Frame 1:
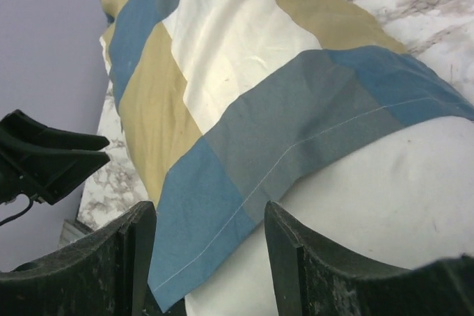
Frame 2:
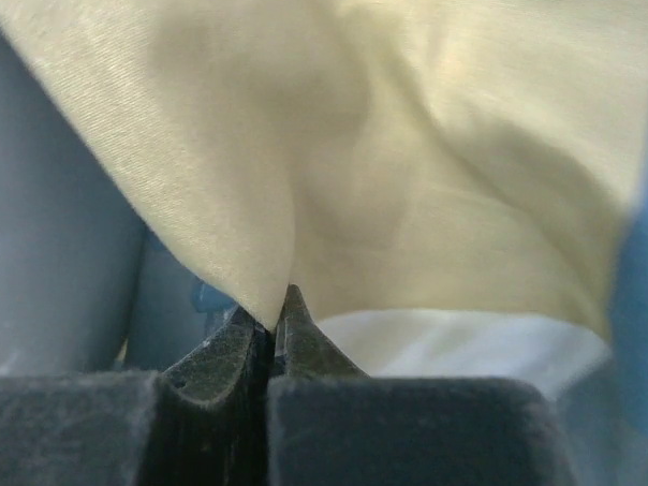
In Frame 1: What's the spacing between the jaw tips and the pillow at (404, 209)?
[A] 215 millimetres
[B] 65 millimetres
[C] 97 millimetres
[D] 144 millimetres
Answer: [D] 144 millimetres
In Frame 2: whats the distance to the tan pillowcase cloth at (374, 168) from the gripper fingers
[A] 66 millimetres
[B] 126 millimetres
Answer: [A] 66 millimetres
